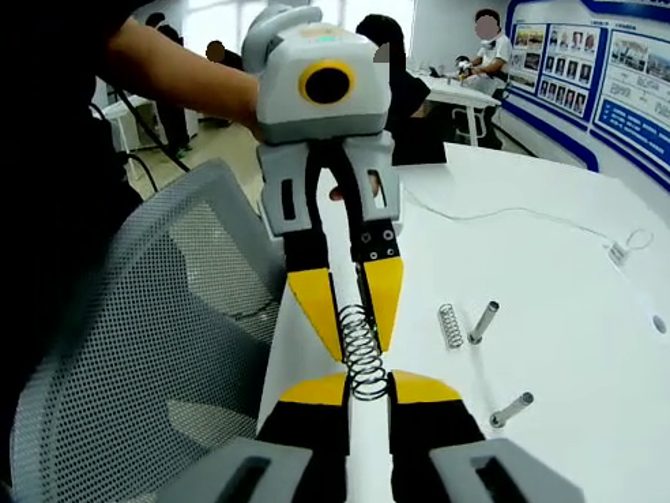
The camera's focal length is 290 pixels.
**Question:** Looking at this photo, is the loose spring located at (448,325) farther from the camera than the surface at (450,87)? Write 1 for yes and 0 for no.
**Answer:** 0

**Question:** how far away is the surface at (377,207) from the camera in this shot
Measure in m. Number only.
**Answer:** 0.154

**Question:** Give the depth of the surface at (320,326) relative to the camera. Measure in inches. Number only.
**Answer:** 5.3

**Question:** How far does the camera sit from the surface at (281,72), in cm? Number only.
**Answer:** 11.8

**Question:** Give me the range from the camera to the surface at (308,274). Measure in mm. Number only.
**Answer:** 143

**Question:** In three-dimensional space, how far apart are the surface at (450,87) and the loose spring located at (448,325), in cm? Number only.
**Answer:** 236.3

